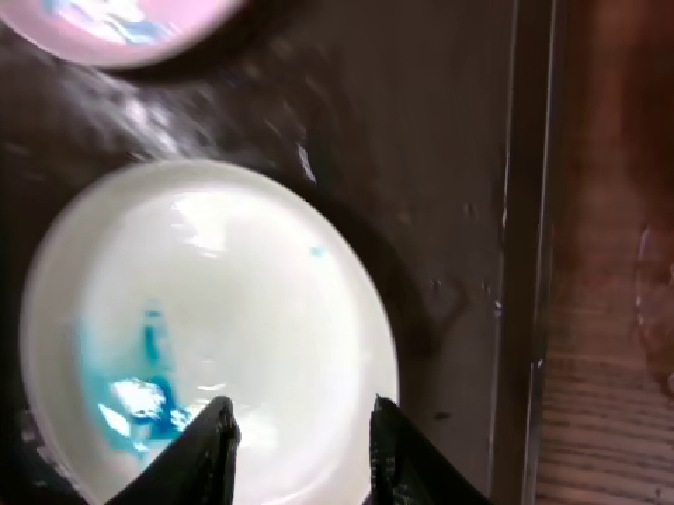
The plate at 201,288 is on the left or the right of the end effector?

left

Please report the up or down distance, in the wrist camera image, between the gripper's pointing line and the tray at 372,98. I need it in cm.

up by 5.0

how much do we shift the wrist sideways to center the fingers on the tray
I need it in cm.

right by 2.9

How far does the arm still need to advance before the fingertips are even with the plate at 201,288, in cm? Leave out the unit.

11.8

